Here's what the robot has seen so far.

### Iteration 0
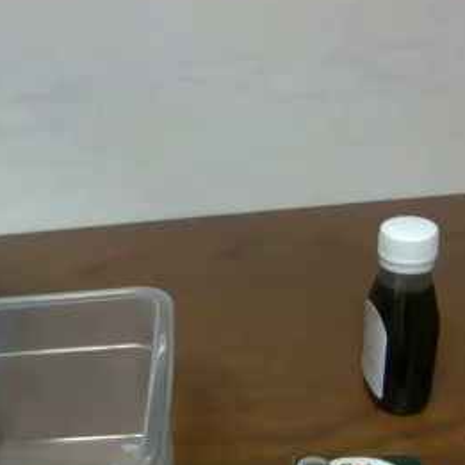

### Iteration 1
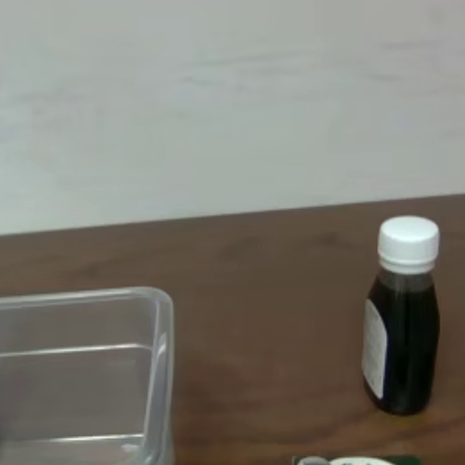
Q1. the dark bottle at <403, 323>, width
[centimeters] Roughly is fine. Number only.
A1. 4

